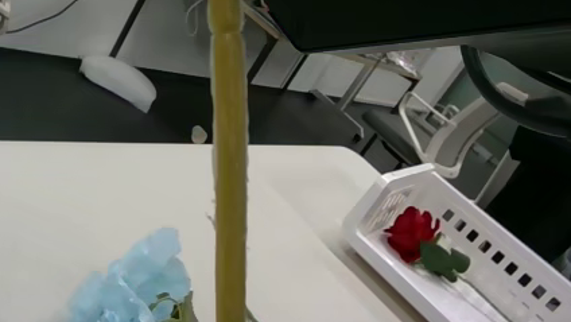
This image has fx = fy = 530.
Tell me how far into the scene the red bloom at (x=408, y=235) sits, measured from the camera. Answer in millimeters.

approximately 803 mm

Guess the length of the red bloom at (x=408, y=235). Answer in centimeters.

approximately 8.1 cm

